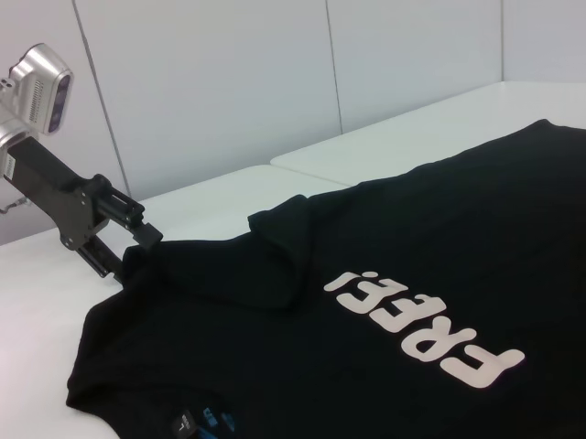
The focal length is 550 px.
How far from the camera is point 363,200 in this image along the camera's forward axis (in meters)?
0.643

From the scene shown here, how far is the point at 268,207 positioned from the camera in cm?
69.0

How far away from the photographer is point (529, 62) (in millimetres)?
1080

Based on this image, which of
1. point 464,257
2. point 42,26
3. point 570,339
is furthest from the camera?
point 42,26

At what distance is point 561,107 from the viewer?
0.898 metres

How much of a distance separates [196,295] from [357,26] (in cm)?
65.3

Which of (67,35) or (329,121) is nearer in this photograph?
(67,35)

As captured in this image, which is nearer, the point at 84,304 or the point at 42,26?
the point at 84,304

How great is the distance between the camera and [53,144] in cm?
78.1

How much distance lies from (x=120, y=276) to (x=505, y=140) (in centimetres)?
53.6

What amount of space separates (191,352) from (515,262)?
0.882 feet

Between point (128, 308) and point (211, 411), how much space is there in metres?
0.166

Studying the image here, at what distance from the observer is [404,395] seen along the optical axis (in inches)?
13.11

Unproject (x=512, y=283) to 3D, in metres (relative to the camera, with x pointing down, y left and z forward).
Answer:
(0.048, -0.165, 0.432)

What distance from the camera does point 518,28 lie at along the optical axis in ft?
3.529

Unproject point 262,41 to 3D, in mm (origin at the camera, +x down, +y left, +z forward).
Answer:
(-288, 58, 889)

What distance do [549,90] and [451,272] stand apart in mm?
694

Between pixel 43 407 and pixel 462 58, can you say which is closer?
pixel 43 407

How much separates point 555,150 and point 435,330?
1.359 feet

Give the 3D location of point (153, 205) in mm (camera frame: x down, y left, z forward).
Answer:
(-23, 202, 773)

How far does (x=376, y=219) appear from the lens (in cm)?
58.7

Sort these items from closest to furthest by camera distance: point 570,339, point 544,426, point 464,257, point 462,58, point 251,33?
point 544,426
point 570,339
point 464,257
point 251,33
point 462,58

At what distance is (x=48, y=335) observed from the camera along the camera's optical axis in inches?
18.86
